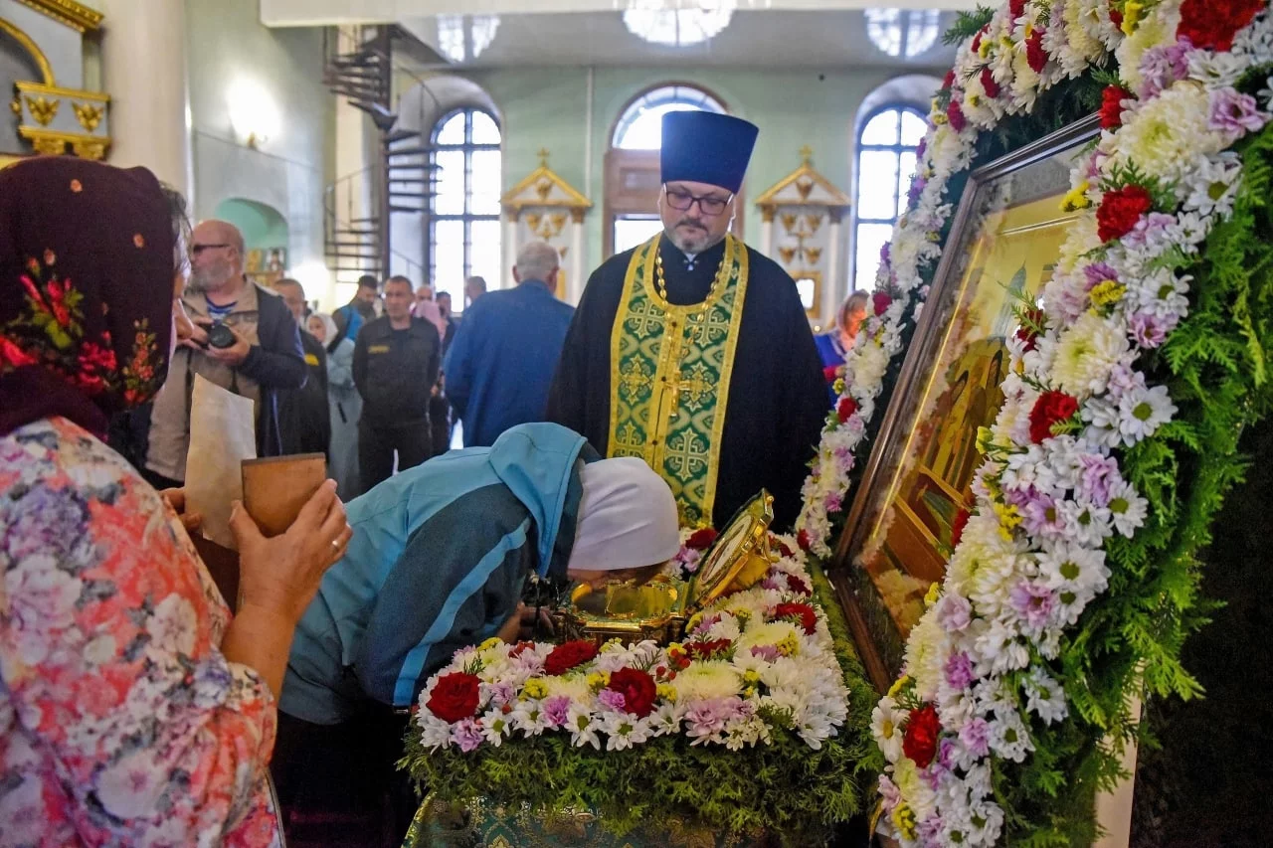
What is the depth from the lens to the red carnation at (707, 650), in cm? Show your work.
Edges: (683, 647), (731, 645)
Physical size across the view ≈ 8.5 cm
Apparent size = sqrt((731 - 683)^2 + (647 - 645)^2) = 48 px
Focal length ≈ 960 px
Distance = focal length * physical size / apparent size = 960 * 8.5 / 48 = 170.0 cm
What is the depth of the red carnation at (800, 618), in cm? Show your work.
Edges: (774, 607), (816, 628)
Physical size across the view ≈ 9.0 cm
Apparent size = sqrt((816 - 774)^2 + (628 - 607)^2) = 47 px
Distance = focal length * physical size / apparent size = 960 * 9.0 / 47 = 183.8 cm
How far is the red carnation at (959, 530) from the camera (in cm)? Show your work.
Edges: (967, 509), (952, 549)
Physical size across the view ≈ 6.4 cm
Apparent size = sqrt((967 - 952)^2 + (549 - 509)^2) = 43 px
Distance = focal length * physical size / apparent size = 960 * 6.4 / 43 = 142.9 cm
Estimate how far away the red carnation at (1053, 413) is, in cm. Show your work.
Edges: (1031, 441), (1075, 397)
Physical size across the view ≈ 7.3 cm
Apparent size = sqrt((1075 - 1031)^2 + (441 - 397)^2) = 62 px
Distance = focal length * physical size / apparent size = 960 * 7.3 / 62 = 113.0 cm
